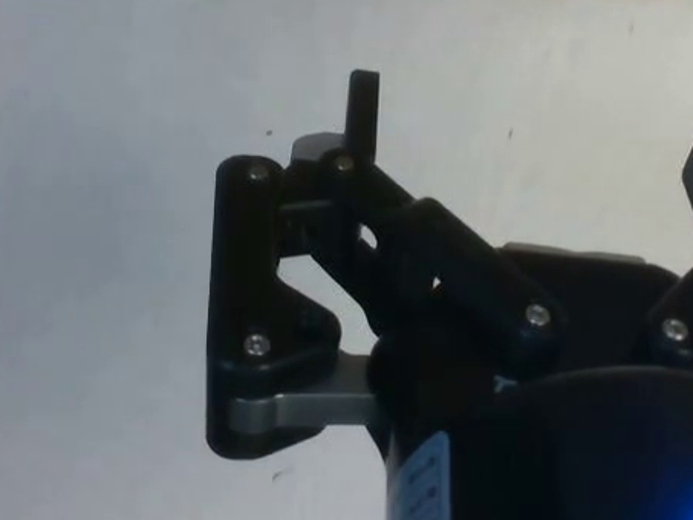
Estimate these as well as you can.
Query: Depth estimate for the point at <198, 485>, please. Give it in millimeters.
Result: Approximately 565 mm.
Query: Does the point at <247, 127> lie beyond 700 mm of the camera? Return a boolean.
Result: False
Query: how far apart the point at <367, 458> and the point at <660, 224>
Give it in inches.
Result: Approximately 8.6 in.
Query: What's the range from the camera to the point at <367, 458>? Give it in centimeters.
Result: Approximately 55.4 cm.
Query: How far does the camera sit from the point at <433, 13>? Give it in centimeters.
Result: Approximately 41.5 cm.
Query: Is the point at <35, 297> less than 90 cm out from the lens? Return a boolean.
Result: True
